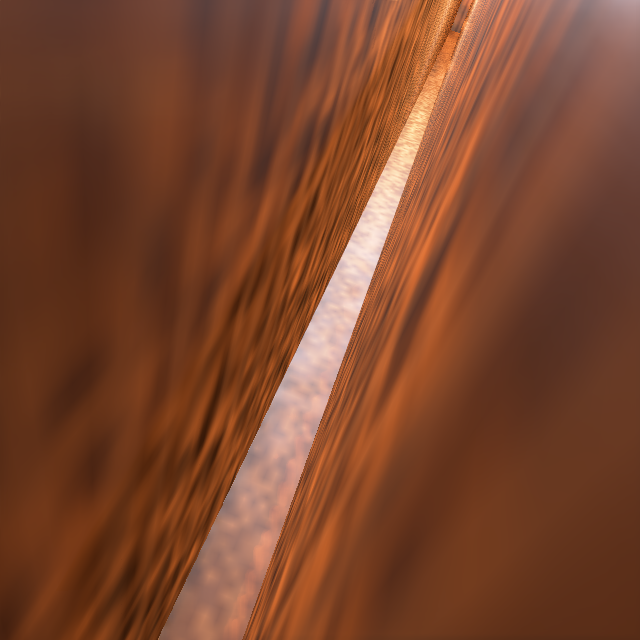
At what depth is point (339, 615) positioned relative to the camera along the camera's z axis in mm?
132

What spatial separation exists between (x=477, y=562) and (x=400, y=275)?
32.6cm

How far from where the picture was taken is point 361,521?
0.500 ft

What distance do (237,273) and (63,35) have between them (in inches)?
8.77

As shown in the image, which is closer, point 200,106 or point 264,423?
point 200,106

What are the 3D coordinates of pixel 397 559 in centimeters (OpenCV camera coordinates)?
(1.5, 4.6, 9.9)

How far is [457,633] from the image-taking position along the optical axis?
0.062 m

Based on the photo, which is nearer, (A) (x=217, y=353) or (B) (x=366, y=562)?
(B) (x=366, y=562)

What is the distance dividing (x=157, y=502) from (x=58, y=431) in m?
0.204

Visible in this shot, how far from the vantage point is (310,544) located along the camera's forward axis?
0.274m

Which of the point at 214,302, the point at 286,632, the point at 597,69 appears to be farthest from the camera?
the point at 214,302

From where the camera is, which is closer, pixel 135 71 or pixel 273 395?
pixel 135 71

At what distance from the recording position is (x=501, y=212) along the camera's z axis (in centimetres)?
12.6

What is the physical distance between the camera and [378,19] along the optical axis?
0.489 meters

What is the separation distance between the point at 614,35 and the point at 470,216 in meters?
0.081

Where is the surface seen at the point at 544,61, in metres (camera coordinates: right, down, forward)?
(0.064, -0.073, 0.146)

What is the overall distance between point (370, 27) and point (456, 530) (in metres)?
0.486

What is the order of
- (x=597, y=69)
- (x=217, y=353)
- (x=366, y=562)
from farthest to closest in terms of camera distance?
1. (x=217, y=353)
2. (x=366, y=562)
3. (x=597, y=69)

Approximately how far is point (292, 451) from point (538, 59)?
0.826m

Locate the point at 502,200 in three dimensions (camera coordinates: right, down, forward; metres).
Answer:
(0.046, -0.030, 0.130)

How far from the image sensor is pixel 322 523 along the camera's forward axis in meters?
0.256

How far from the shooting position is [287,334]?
0.786 meters

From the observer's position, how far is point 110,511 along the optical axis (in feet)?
0.839
